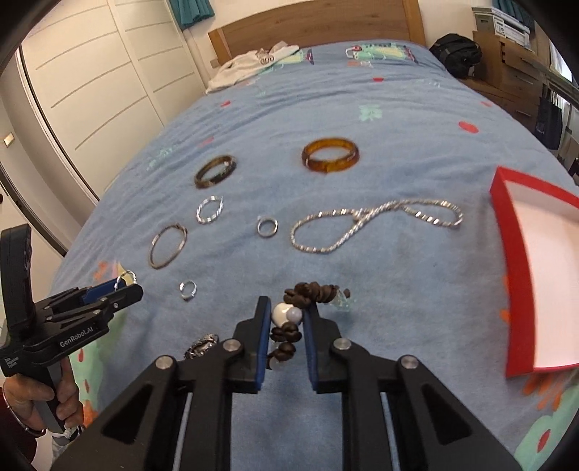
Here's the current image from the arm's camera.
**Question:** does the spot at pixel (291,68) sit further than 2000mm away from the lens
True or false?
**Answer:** false

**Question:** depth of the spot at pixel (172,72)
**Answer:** ~1137mm

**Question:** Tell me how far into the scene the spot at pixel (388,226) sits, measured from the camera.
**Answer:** ~183mm

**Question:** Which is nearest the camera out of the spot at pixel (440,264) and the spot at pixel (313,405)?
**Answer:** the spot at pixel (313,405)

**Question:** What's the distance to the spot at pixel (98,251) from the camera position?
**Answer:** ~324mm

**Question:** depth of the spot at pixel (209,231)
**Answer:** ~250mm

